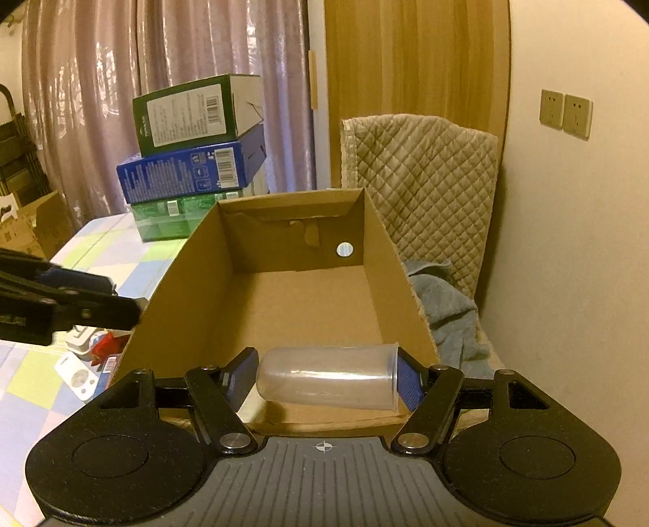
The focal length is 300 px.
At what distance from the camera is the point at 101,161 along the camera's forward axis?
1334 mm

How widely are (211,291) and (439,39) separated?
755mm

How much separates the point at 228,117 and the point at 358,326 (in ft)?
1.323

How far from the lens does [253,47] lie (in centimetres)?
109.3

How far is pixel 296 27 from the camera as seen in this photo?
106.2 centimetres

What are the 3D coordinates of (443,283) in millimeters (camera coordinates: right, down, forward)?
(293, 7, 705)

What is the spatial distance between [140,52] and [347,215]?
1.529 metres

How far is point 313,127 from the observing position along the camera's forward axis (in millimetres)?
1367

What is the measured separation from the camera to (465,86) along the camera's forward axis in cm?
60.1

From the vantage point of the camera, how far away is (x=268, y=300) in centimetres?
42.4

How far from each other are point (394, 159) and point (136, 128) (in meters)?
0.565

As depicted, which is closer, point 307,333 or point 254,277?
point 307,333

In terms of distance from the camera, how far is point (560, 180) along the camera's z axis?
0.510 m

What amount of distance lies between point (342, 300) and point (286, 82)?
4.397 ft

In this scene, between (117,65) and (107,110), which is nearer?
(117,65)

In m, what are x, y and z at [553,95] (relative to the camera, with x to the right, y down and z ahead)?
(0.528, -0.424, 0.446)

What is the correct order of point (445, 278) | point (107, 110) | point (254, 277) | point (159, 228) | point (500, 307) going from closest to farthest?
1. point (254, 277)
2. point (159, 228)
3. point (445, 278)
4. point (500, 307)
5. point (107, 110)

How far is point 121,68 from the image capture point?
40.97 inches

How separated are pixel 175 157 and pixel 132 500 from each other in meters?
0.576

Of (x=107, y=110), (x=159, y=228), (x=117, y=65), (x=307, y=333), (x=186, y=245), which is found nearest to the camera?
(x=186, y=245)

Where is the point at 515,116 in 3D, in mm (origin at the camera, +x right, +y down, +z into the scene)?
(518, -443, 611)

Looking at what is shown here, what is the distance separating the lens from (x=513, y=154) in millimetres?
666
